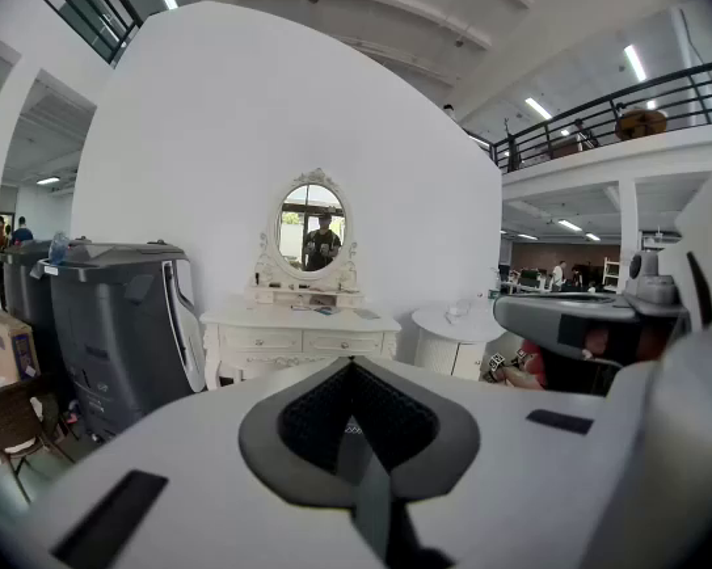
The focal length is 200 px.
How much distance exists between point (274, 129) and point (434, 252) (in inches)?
55.63

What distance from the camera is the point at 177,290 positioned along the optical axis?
760 millimetres

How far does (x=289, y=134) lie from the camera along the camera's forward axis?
39.78 inches

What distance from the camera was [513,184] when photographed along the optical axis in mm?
3179

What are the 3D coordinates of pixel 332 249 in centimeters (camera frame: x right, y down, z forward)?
(-15.2, -22.2, 124.4)

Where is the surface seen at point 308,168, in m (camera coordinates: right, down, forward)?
(-0.295, -0.723, 1.090)

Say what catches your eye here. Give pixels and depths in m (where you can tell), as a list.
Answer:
- dressing table [300, 331]: 0.890 m
- mirror [314, 228]

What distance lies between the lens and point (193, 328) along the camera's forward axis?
0.900 m

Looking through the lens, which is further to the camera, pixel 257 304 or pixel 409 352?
pixel 409 352

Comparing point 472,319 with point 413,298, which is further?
point 413,298

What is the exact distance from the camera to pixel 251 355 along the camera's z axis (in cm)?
84.3

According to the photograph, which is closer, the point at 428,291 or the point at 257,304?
the point at 257,304

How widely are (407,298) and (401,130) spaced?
125.2 cm

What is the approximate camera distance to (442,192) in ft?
4.430

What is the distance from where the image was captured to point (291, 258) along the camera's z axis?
1195 millimetres

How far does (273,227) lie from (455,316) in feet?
4.134

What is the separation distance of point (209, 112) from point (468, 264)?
228.3cm

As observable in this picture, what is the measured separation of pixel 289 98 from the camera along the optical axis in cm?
95.0
